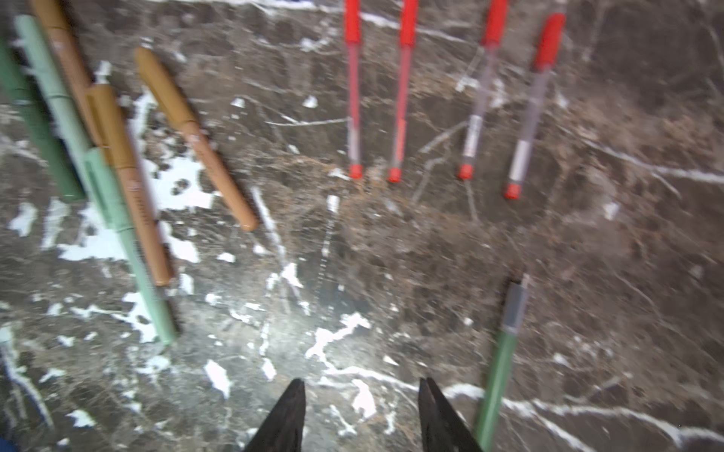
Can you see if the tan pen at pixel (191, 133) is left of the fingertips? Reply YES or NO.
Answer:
YES
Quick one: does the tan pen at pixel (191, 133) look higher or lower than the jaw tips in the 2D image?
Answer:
higher
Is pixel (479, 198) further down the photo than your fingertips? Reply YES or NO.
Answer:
NO
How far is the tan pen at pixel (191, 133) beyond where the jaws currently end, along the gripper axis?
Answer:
~4.6 in
